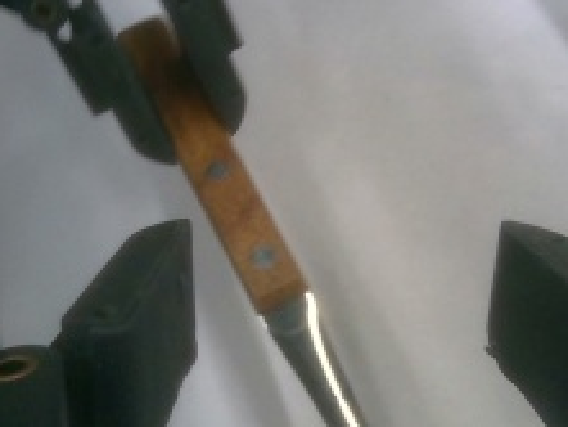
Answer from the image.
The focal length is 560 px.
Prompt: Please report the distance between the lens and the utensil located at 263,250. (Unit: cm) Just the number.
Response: 13

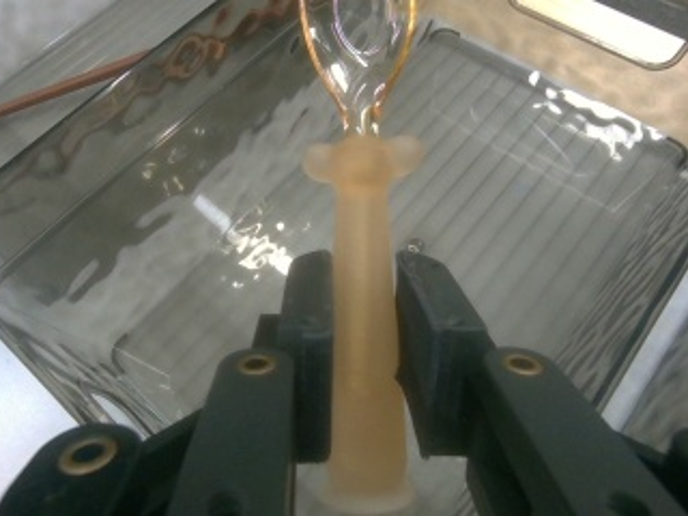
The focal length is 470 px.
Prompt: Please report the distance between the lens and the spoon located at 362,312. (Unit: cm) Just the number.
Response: 9

